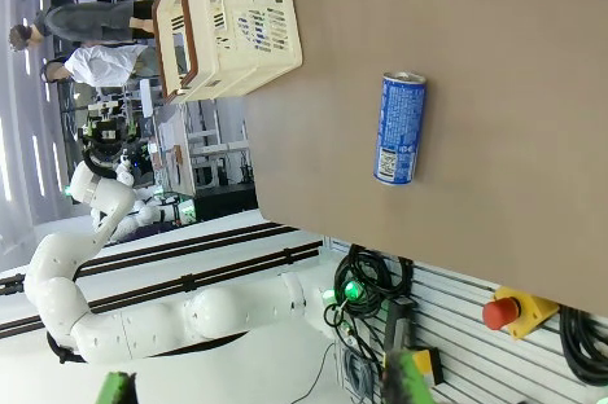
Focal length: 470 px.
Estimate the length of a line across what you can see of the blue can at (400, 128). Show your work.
Physical size ≈ 5.1 cm
Opposite edges: (379, 126), (421, 130)
Size in pixels = sqrt((421 - 379)^2 + (130 - 126)^2) = 42 px
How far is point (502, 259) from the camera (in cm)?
46.4
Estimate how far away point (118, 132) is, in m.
1.08
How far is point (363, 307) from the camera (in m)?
0.99
